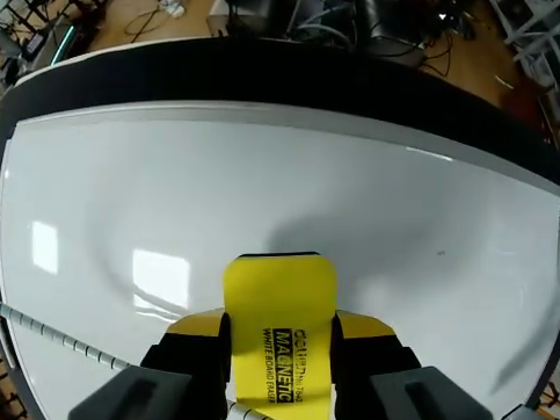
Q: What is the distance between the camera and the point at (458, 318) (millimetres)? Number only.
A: 159
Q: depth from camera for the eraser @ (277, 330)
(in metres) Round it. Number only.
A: 0.09
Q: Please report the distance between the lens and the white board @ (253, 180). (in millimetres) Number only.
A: 160
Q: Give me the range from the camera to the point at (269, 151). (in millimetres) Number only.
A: 160
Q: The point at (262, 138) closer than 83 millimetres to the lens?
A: no
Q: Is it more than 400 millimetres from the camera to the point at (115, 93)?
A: no
